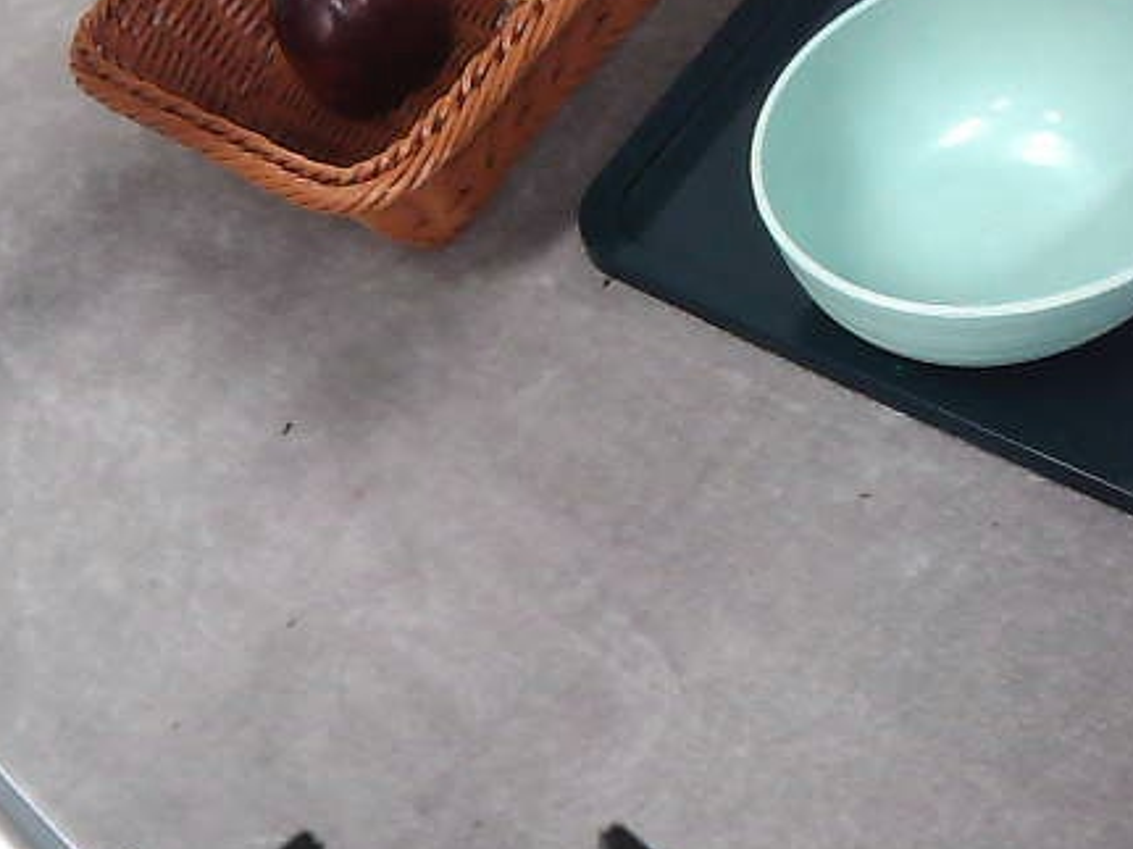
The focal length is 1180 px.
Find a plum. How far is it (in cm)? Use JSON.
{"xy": [361, 22], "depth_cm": 42.9}
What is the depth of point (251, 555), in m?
0.402
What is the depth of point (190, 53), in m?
0.477
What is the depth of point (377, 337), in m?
0.423
